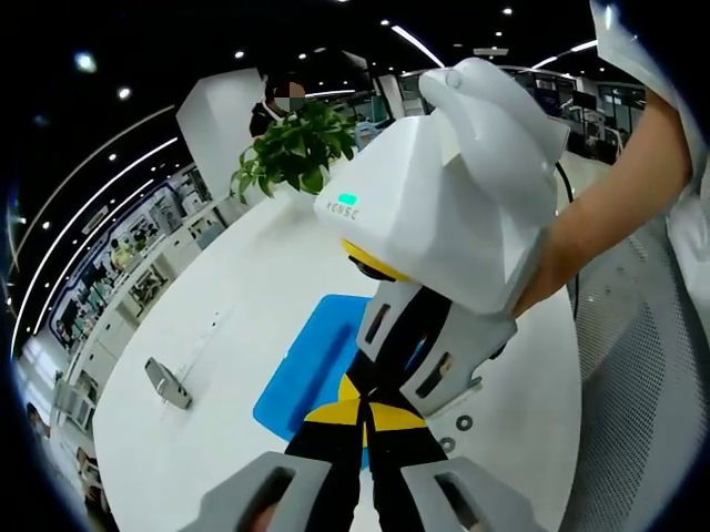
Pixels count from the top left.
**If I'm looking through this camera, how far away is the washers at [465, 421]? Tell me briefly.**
The washers at [465, 421] sits about 7.0 inches away.

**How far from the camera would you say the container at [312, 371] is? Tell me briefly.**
9.7 inches from the camera.

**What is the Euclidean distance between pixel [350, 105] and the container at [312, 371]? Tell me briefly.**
roughly 224.9 inches

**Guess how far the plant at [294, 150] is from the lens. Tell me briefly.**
18.0 inches or so.

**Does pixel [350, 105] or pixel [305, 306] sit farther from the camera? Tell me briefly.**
Pixel [350, 105] is further away.

